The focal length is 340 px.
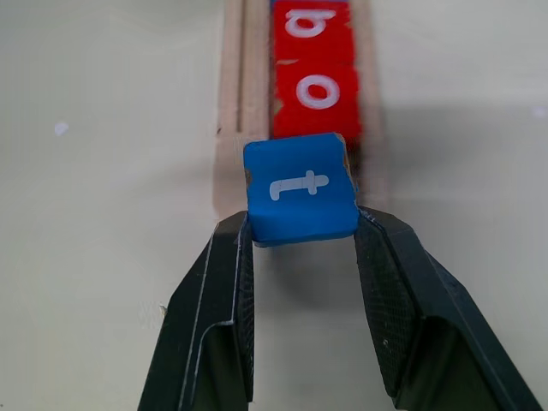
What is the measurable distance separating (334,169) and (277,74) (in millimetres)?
60

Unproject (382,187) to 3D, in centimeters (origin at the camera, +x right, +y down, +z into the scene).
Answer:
(4.2, -0.6, 12.5)

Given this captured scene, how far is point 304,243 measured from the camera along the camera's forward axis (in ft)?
0.38

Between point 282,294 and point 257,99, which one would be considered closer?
point 282,294

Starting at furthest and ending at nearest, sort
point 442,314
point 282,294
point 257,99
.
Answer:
1. point 257,99
2. point 282,294
3. point 442,314

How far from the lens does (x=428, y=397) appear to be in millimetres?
62

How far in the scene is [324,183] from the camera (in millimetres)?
96

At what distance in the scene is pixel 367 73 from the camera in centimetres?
14.2

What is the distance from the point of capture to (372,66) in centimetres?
14.3

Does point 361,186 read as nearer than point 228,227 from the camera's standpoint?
No

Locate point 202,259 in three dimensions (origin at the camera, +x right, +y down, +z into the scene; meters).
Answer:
(-0.014, 0.011, 0.072)

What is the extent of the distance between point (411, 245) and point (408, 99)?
92 millimetres

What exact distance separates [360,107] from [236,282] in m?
0.10

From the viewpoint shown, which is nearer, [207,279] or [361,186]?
[207,279]

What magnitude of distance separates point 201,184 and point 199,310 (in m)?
0.07

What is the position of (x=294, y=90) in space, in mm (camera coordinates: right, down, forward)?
(10, -46, 134)

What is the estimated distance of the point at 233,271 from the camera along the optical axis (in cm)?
6.8

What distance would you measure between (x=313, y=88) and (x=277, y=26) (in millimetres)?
34

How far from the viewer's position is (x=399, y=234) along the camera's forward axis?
0.07 m

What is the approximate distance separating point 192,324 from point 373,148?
3.90 inches

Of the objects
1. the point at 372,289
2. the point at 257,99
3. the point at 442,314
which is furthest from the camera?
the point at 257,99

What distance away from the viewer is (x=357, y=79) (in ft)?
0.45

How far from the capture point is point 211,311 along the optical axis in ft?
0.20
